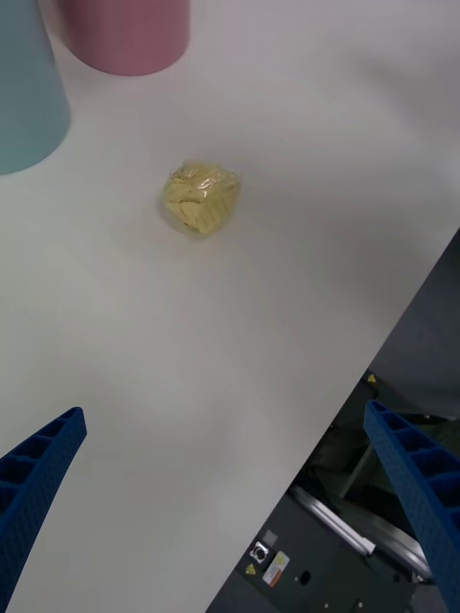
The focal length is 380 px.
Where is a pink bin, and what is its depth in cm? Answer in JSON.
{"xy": [117, 36], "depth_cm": 38.2}
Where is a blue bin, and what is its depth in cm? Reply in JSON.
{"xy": [34, 107], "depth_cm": 33.0}
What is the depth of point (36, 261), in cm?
34.5
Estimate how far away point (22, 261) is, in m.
0.344
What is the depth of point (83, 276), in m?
0.347
